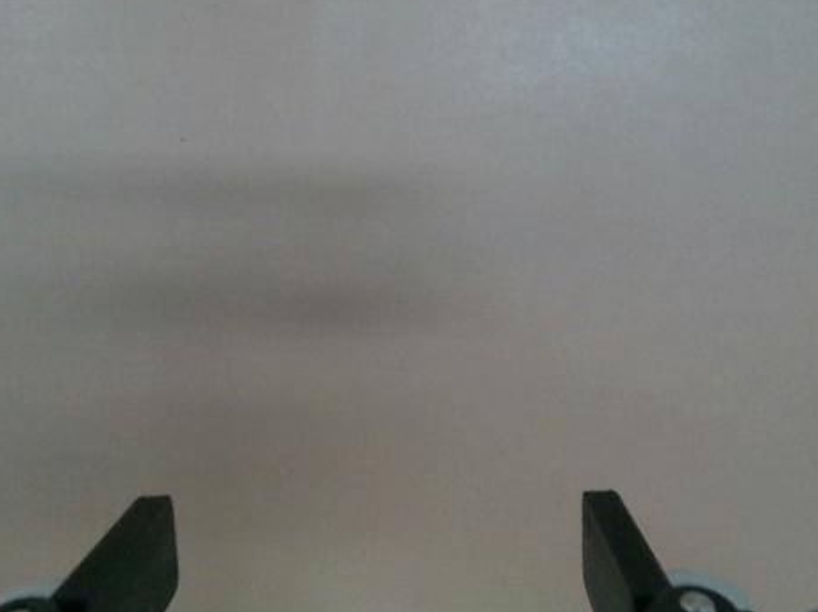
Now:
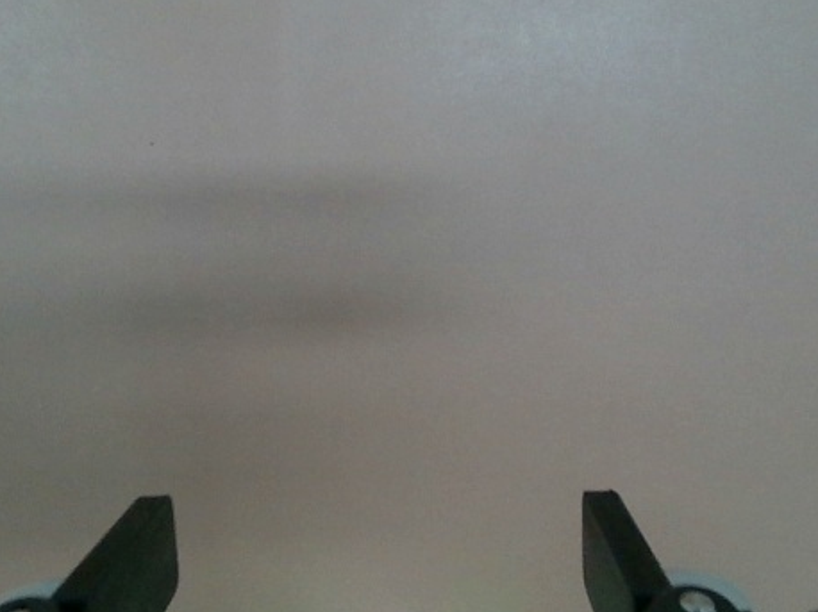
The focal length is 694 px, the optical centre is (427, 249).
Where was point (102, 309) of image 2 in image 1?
[126, 304]
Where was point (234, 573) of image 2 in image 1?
[247, 573]
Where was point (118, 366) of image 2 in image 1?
[140, 361]
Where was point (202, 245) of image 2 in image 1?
[229, 243]
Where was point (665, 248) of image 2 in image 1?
[694, 263]
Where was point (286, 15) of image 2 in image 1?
[323, 15]
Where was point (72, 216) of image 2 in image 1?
[100, 210]
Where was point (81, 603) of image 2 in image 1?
on the gripper
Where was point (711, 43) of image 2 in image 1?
[750, 58]
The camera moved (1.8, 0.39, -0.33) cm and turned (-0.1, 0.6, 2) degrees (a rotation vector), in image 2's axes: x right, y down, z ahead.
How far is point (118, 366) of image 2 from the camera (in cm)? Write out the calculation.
Match in image 1: (140, 361)
Lens distortion: small
With the camera's turn undone = (140, 361) rotated by (0.1, -0.6, -2) degrees = (136, 370)
Shift in x = 136 − 118 = 18 px
Pixels from centre = 136 − 427 = -291 px
Depth = (focal length × move right − pixels from centre × move ahead) ÷ shift = (694 × 1.8 − (-291) × (-0.33)) ÷ 18 = (1249.2 − 96.03) ÷ 18 = 1153.17 ÷ 18 = 64.1 cm
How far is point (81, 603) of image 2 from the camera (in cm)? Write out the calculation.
Match in image 1: it moves with the camera, so can't triangulate
Estimated depth ≈ 11.3 cm
